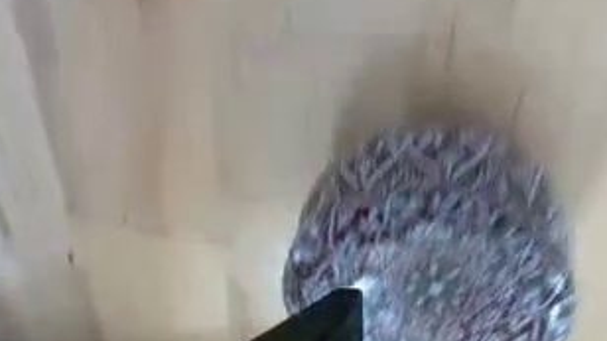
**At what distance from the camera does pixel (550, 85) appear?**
Close to 13.9 cm.

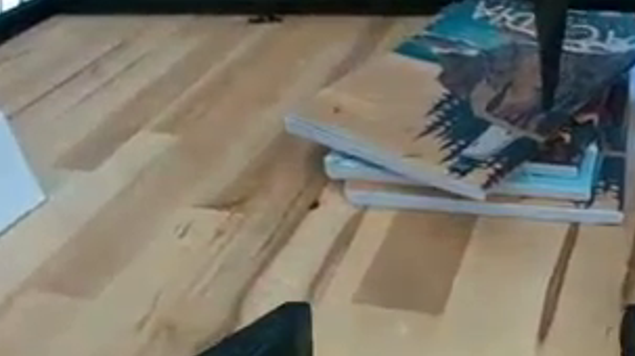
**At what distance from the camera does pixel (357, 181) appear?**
Close to 39.3 cm.

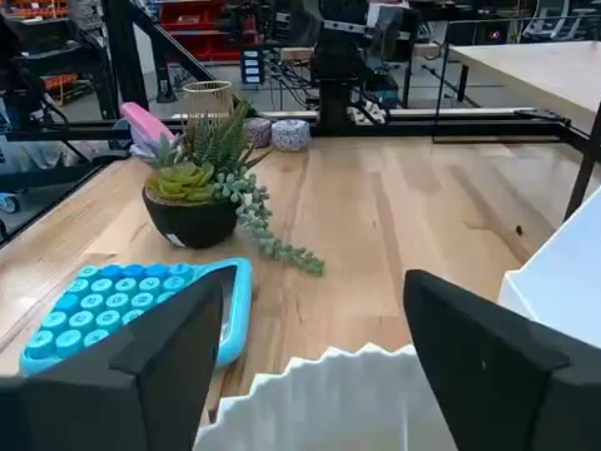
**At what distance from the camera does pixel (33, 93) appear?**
Close to 73.9 cm.

